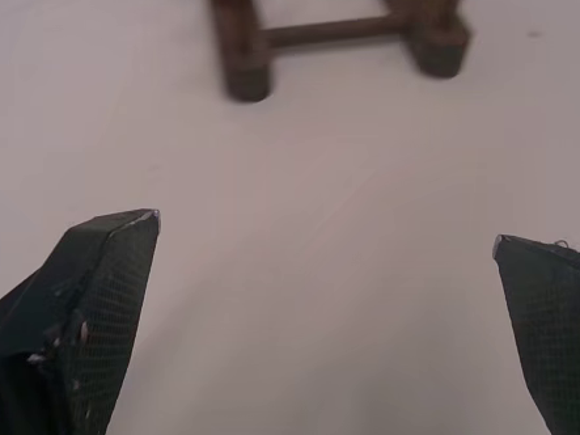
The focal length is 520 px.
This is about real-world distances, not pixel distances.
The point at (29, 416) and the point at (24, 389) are 0.4 cm apart.
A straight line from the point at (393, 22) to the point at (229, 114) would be 9.5 cm long.
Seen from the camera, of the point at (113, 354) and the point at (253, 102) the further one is the point at (253, 102).
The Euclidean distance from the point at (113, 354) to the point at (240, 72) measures 16.9 cm.
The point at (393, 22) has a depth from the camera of 25.4 cm.
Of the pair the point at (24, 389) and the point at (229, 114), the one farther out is the point at (229, 114).
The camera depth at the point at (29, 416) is 6.2 cm.
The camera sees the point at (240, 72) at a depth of 22.4 cm.
